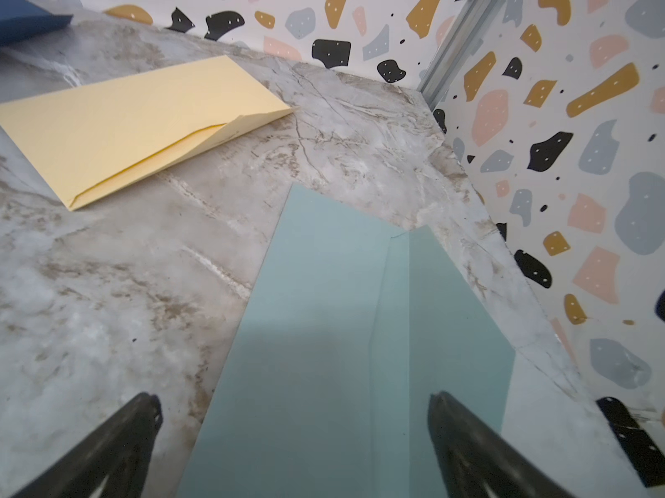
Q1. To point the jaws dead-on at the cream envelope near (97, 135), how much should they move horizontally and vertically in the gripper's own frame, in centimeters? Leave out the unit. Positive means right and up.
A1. [-15.0, 6.4]

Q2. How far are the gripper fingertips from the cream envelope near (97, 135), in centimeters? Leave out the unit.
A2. 22.8

